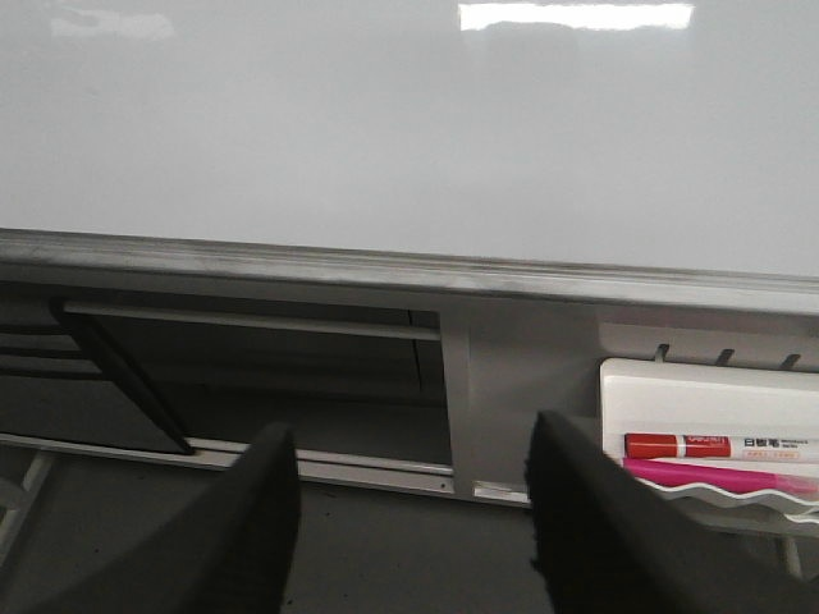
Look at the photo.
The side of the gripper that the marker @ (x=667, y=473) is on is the right.
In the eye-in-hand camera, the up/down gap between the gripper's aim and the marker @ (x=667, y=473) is 177 mm down.
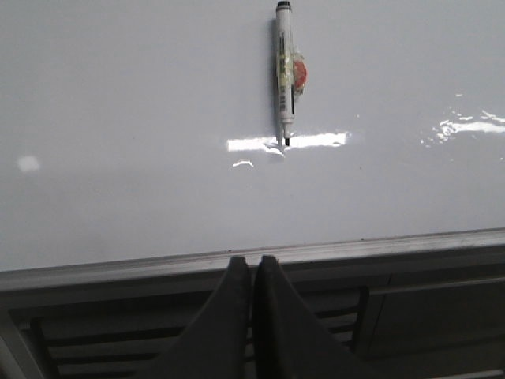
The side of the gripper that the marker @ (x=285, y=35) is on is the right.
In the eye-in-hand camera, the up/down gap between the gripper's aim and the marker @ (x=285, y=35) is 65 mm up.
